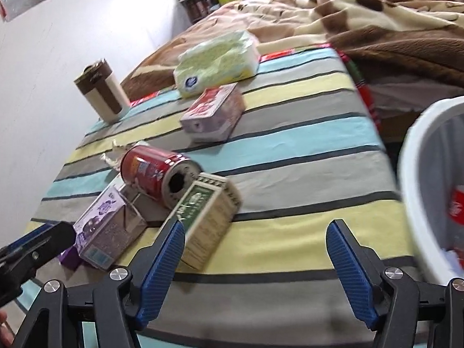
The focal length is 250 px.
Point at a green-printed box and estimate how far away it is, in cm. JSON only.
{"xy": [206, 217], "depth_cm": 17.3}
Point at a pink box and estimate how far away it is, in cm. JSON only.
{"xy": [213, 114], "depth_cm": 25.8}
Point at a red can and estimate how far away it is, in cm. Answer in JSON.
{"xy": [156, 172], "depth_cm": 19.7}
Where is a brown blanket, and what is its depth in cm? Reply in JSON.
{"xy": [441, 27], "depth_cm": 42.1}
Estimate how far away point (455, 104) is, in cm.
18.3
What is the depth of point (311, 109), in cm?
26.4
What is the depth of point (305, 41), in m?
0.533
